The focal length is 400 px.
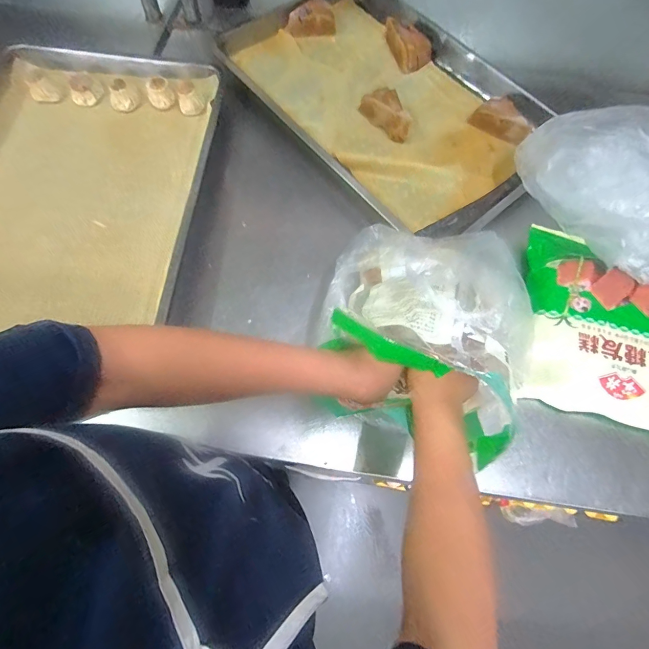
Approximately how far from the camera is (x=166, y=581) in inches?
7.77

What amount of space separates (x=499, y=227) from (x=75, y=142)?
0.798 metres

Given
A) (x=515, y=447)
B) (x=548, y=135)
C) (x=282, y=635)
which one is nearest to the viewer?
(x=282, y=635)

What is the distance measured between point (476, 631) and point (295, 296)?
45.3 cm

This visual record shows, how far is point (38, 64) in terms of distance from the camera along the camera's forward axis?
75.1 centimetres

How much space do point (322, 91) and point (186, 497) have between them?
79.0 cm

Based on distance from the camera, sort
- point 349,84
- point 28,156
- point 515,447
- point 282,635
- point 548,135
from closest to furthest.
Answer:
point 282,635, point 515,447, point 548,135, point 28,156, point 349,84

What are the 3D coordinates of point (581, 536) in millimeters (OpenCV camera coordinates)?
(859, 707, 1330)

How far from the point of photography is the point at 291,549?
1.021 ft

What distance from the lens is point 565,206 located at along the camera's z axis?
56.8cm

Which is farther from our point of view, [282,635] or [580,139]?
[580,139]

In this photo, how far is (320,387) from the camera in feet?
1.208

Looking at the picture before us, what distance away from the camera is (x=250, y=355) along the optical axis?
0.347 m

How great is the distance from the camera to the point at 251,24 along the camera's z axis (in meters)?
0.815

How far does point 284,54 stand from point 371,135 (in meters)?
0.273

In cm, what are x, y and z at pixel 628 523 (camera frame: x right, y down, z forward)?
(95.3, 62.6, 124.9)

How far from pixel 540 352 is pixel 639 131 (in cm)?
32.2

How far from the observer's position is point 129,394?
12.34 inches

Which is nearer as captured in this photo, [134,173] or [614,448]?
[614,448]

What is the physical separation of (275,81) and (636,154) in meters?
0.629

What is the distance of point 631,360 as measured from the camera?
0.550 m

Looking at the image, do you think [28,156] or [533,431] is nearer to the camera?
[533,431]

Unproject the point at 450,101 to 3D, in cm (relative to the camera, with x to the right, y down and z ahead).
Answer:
(25.7, -45.5, 81.1)
